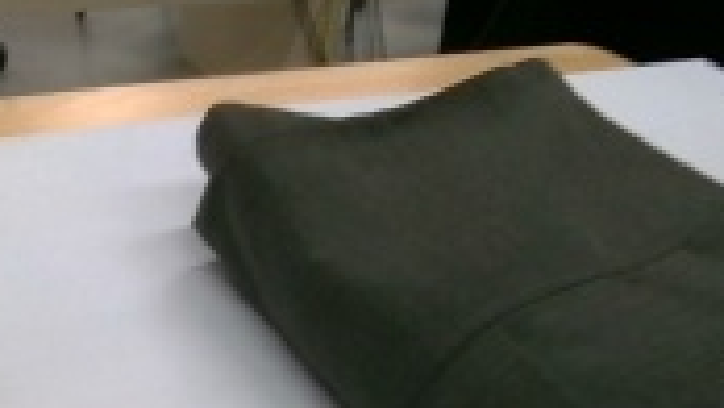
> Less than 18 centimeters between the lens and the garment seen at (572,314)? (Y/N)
N.
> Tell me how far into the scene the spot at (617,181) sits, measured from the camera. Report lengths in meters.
0.363 meters.
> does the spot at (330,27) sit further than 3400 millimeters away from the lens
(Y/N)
N.
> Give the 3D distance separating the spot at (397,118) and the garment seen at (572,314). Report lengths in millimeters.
117 millimeters.
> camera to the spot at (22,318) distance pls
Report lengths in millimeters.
313 millimeters.
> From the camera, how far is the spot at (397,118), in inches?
14.4 inches.
